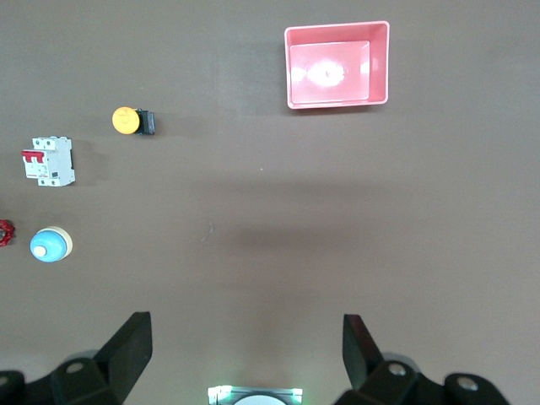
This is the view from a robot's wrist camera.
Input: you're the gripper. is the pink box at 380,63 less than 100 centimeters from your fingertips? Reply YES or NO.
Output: YES.
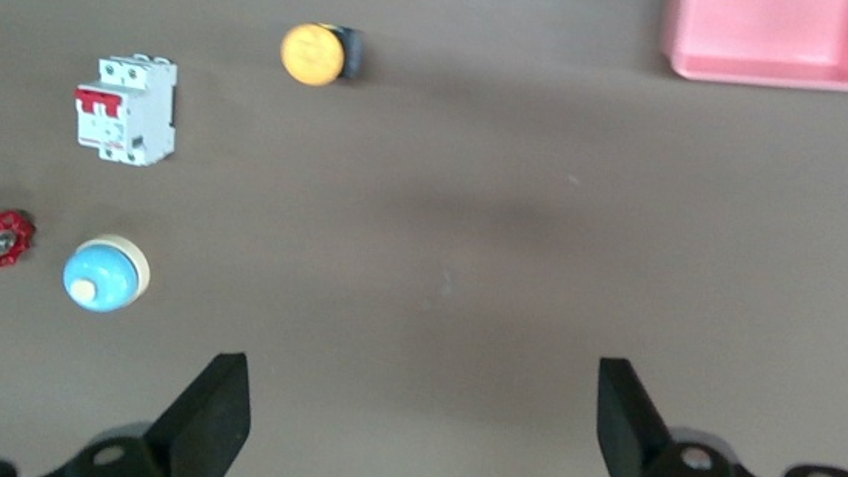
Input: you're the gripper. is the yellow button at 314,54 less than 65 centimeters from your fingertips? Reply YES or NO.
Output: YES.
